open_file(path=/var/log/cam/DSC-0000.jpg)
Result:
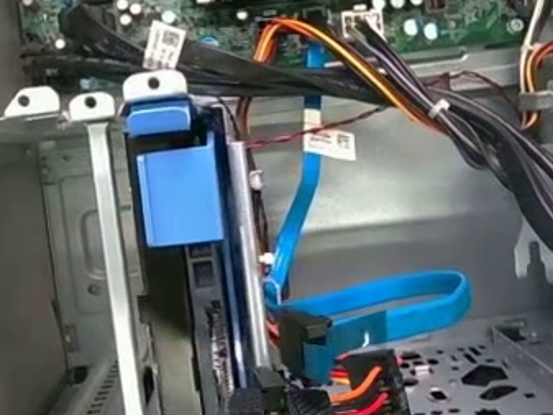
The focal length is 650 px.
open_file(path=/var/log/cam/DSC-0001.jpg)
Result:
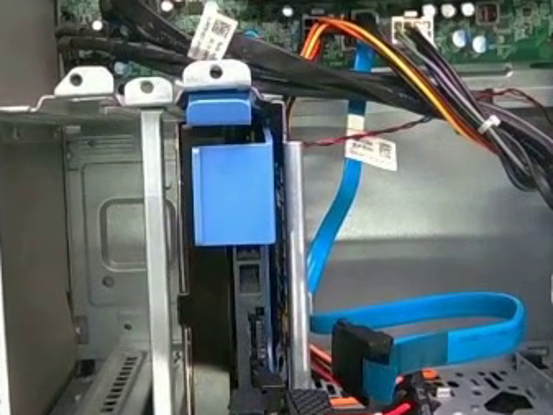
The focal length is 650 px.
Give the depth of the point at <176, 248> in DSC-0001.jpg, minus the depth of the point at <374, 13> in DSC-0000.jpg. -11.7 cm
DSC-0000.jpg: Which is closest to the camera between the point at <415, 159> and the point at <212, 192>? the point at <212, 192>
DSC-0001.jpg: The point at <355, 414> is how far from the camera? approx. 18.0 cm
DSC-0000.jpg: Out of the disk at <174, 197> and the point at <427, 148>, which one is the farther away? the point at <427, 148>
